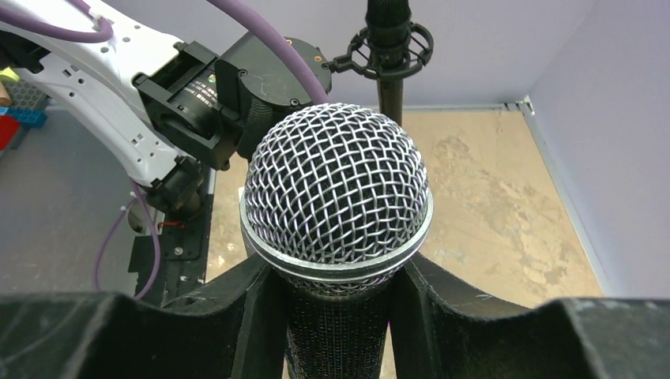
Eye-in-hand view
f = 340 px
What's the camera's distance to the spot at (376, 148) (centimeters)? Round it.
9cm
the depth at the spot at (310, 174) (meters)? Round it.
0.08m
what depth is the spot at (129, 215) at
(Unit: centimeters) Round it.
62cm
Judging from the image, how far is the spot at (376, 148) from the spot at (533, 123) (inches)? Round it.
34in
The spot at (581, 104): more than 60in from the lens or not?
no
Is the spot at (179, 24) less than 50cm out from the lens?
no
